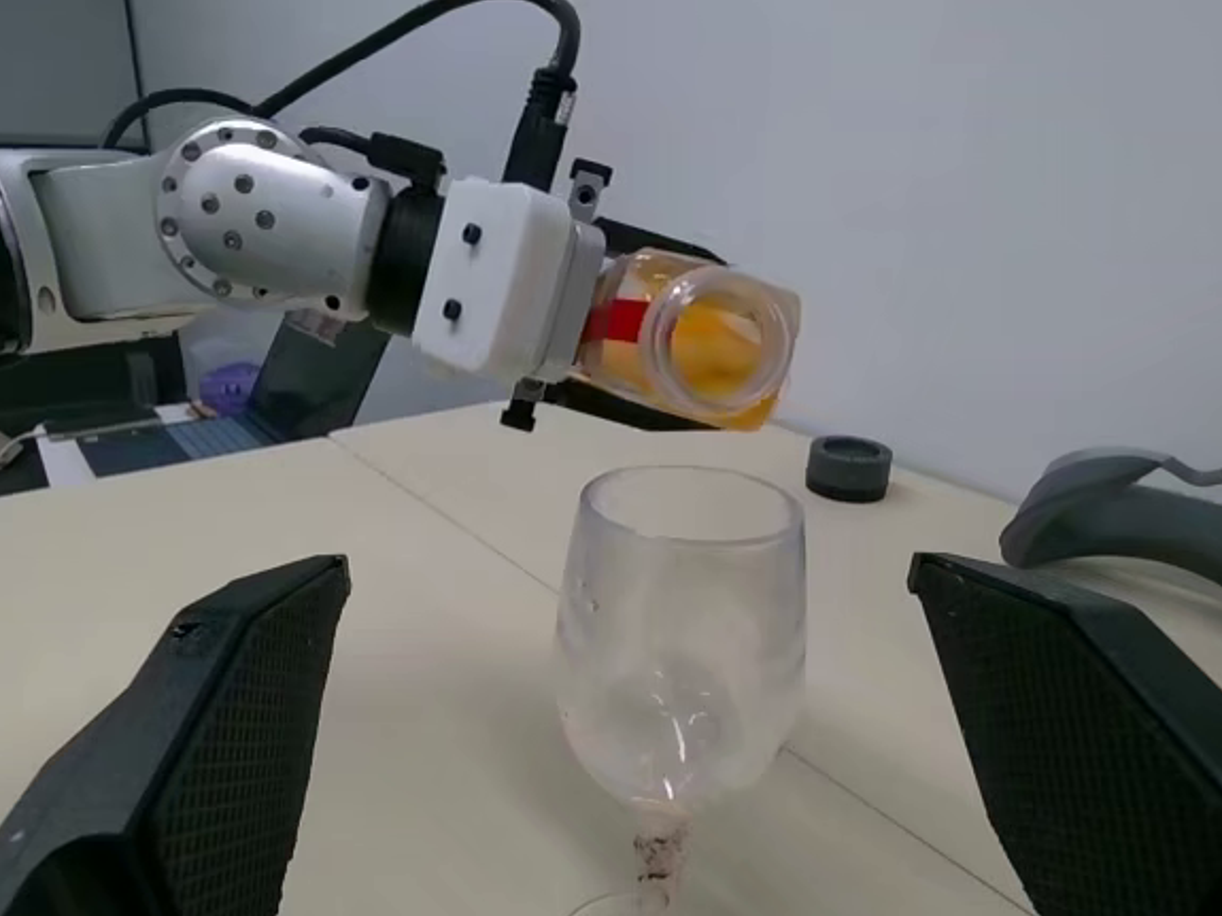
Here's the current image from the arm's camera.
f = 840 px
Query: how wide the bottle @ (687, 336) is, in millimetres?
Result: 58
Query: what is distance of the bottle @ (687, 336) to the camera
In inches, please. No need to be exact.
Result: 9
